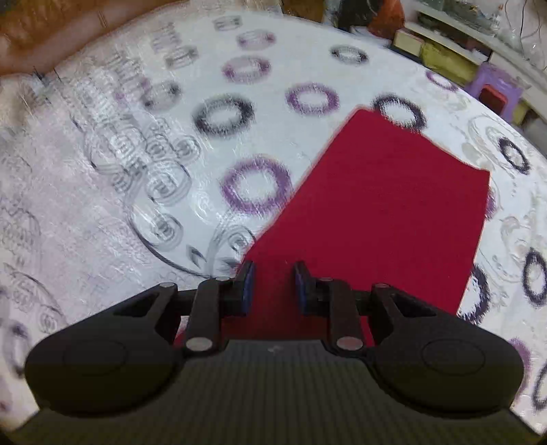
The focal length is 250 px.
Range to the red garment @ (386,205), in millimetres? 198 millimetres
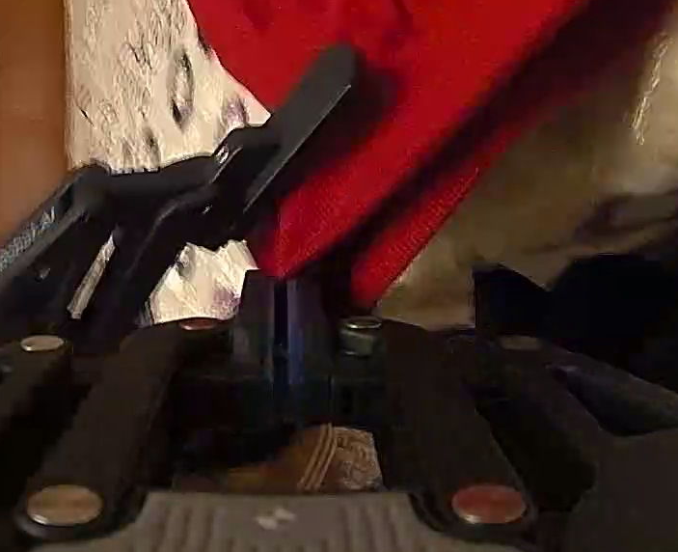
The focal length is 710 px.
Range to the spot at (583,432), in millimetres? 72 millimetres
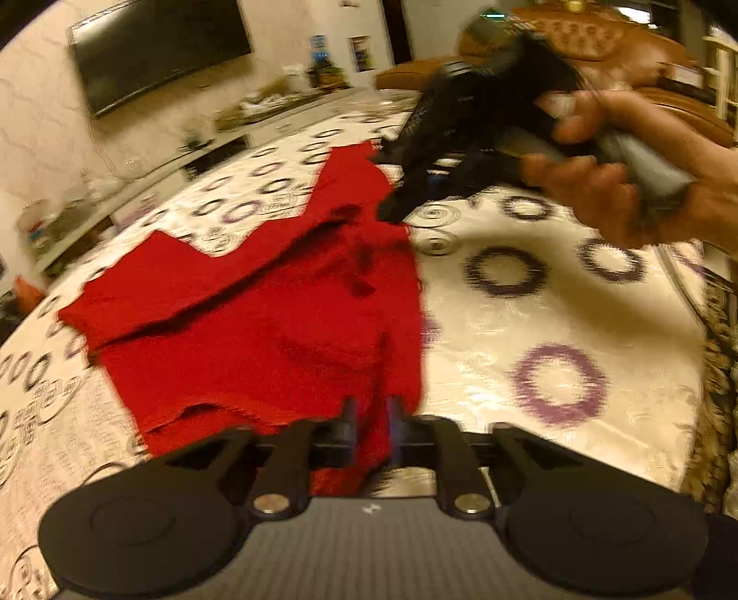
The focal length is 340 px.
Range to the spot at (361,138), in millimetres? 601 millimetres
